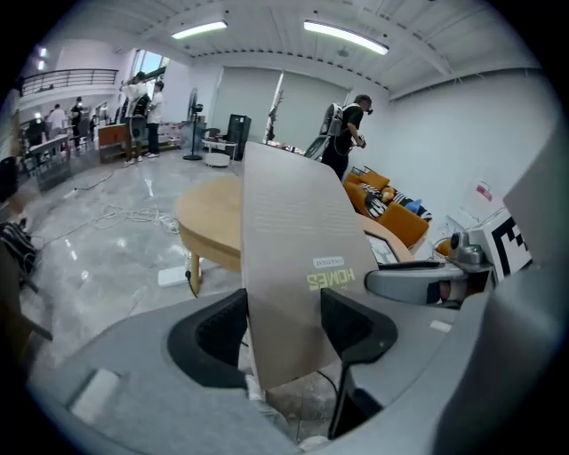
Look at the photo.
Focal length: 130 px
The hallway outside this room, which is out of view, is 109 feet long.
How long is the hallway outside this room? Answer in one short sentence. The hallway is 109 feet long.
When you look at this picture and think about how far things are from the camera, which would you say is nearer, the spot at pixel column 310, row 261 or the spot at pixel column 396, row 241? the spot at pixel column 310, row 261
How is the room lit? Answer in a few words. Brightly, with ceiling tube lights
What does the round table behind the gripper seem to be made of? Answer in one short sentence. The round table seems to be made of wood.
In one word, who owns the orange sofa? Unknown
